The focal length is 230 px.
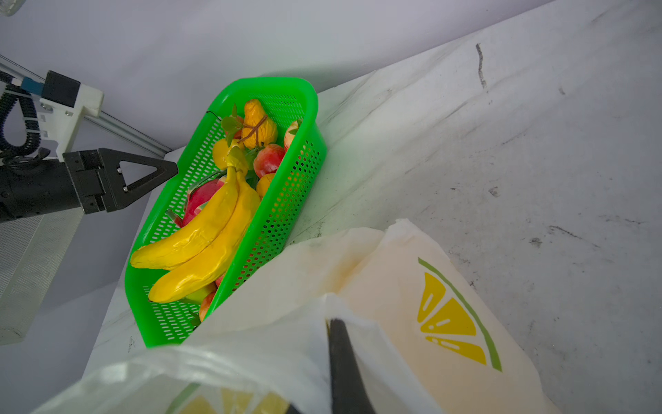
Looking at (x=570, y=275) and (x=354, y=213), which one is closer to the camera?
(x=570, y=275)

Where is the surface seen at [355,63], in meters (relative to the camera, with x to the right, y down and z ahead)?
(0.050, -0.221, 0.400)

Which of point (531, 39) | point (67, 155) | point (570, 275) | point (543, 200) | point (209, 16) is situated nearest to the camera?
point (570, 275)

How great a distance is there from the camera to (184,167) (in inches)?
16.76

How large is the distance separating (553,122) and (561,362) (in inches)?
8.00

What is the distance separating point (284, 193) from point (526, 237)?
0.26 meters

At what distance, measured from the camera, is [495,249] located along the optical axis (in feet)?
0.73

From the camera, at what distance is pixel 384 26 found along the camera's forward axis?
13.47 inches

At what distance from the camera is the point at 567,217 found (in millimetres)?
204

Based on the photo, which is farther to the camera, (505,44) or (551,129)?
(505,44)

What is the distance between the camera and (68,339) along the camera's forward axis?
1.797ft

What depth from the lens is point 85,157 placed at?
25.1cm

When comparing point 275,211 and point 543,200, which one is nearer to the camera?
point 543,200

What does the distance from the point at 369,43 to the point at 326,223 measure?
27.3 centimetres

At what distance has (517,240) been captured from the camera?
21.6 cm

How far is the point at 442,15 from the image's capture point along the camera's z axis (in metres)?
0.32

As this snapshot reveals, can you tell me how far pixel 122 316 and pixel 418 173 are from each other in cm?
68.9

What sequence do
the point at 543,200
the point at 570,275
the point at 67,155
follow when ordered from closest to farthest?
the point at 570,275 → the point at 543,200 → the point at 67,155

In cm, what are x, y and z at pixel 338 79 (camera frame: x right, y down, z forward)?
(2.1, -21.0, 43.2)

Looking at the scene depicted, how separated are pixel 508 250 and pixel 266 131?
0.36 metres

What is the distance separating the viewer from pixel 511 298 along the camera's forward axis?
8.06 inches

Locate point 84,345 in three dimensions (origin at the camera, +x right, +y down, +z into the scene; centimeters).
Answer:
(-59.2, 33.3, 56.7)

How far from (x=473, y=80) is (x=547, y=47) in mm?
74
